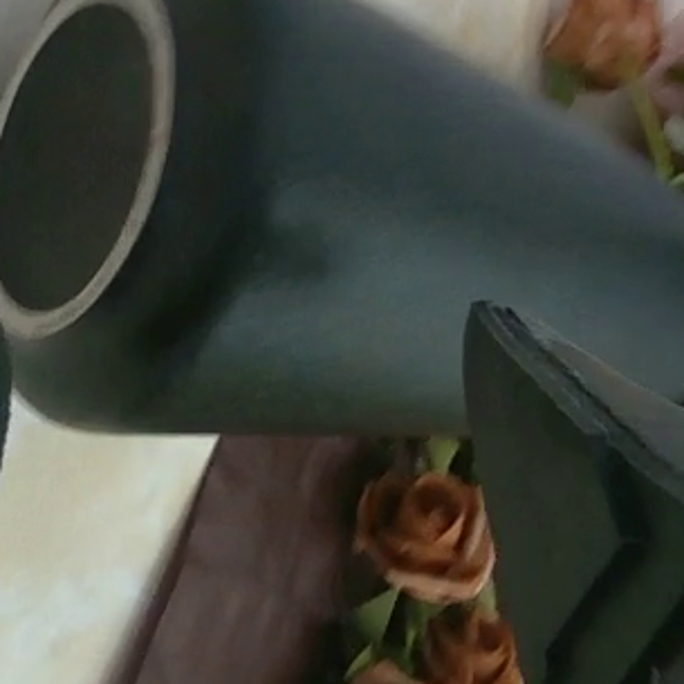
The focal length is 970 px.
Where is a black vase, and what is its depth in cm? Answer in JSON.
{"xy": [276, 182], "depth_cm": 15.1}
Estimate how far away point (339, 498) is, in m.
0.345
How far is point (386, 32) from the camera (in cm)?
18.3
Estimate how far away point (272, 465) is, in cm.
31.4
